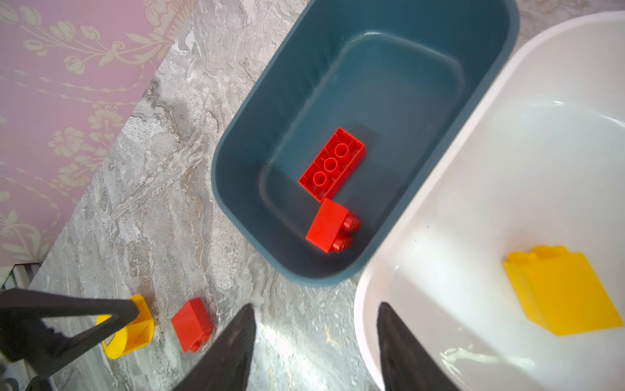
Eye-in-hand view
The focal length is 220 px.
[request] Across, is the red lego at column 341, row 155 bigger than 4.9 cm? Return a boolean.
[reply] False
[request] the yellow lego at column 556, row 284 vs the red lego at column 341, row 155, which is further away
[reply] That would be the red lego.
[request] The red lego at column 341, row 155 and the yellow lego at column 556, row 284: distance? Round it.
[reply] ~17 cm
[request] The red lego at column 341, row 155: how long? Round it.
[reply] Maybe 6 cm.
